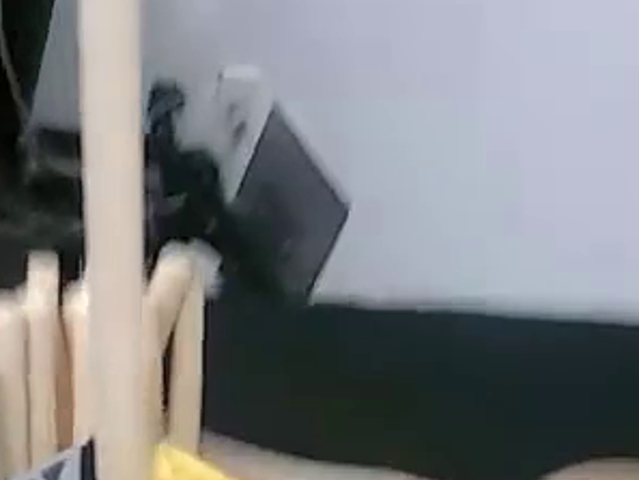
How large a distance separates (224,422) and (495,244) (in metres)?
0.739

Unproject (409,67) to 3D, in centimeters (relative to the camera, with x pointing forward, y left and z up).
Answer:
(123.3, -10.6, 20.7)

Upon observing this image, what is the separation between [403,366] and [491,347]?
0.209ft

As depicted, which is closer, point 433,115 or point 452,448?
point 452,448

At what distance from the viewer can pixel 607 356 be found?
21.84 inches

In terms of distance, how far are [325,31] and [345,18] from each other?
1.91 inches

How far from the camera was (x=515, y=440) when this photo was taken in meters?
0.466

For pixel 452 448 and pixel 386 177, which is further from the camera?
pixel 386 177

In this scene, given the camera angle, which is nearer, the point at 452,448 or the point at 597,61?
the point at 452,448

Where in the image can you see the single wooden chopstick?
(108,113)

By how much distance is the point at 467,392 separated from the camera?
481mm

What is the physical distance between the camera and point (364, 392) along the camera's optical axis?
0.453 meters

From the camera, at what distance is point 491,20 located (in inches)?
43.37

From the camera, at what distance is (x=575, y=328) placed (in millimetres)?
567

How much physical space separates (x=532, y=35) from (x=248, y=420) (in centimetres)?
73.6

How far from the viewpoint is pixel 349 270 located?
1.363 meters

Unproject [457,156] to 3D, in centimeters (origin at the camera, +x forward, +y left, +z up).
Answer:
(115.9, -15.3, 9.4)

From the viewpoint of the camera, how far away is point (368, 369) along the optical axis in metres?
0.469
